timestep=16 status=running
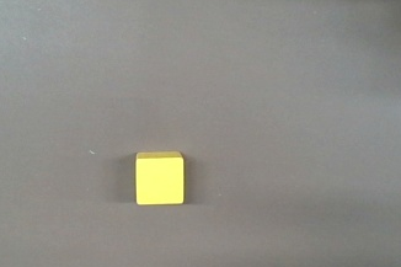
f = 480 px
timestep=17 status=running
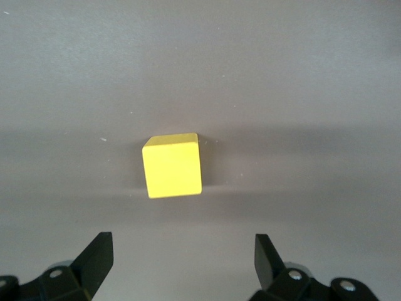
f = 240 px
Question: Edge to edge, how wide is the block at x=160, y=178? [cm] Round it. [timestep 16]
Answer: 5

